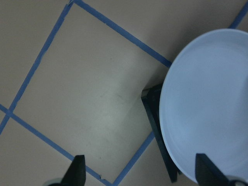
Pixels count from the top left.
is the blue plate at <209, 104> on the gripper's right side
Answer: Yes
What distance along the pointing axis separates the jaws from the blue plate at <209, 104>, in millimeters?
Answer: 122 mm
